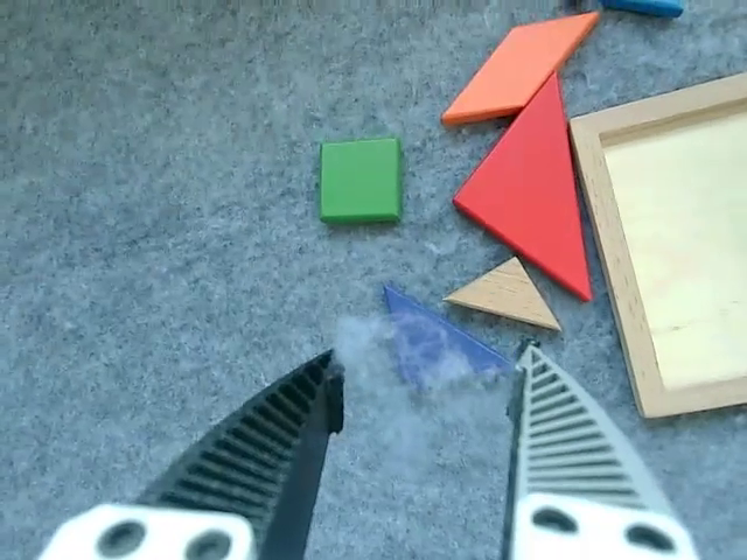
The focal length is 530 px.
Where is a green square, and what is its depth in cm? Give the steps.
Pixel: (361, 179)
Edge pixels: (360, 139), (360, 223)
Size in the image = 223 − 139 = 84 px
Physical size ≈ 3.6 cm
Distance = focal length × physical size / size in the image = 530 × 3.6 / 84 = 22.7 cm
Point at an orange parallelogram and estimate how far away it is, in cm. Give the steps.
Pixel: (519, 64)
Edge pixels: (497, 46), (541, 86)
Size in the image = √((541 − 497)² + (86 − 46)²) = 59 px
Physical size ≈ 2.6 cm
Distance = focal length × physical size / size in the image = 530 × 2.6 / 59 = 23.4 cm
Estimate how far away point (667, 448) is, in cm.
20.1
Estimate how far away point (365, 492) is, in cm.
22.1
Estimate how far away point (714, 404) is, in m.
0.191
